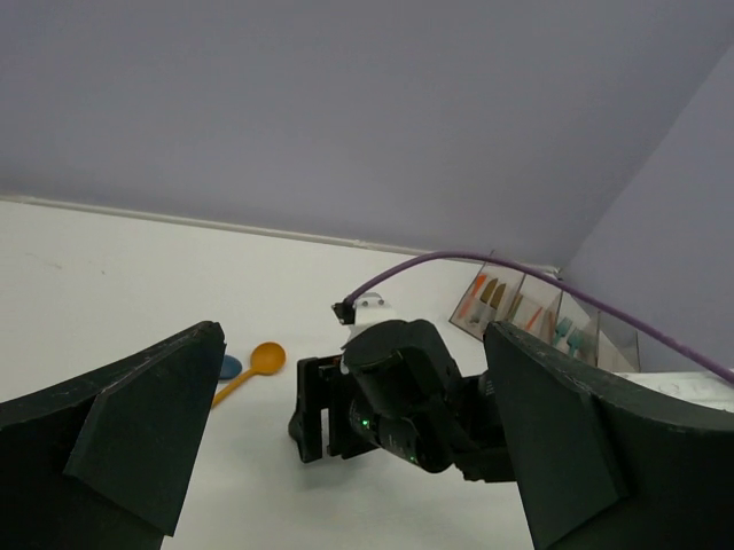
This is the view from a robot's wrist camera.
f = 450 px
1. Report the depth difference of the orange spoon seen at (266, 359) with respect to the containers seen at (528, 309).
About -0.329 meters
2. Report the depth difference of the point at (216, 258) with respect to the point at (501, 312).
About -0.157 meters
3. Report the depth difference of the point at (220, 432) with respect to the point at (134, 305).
About -0.093 meters
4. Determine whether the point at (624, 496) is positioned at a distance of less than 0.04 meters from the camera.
No
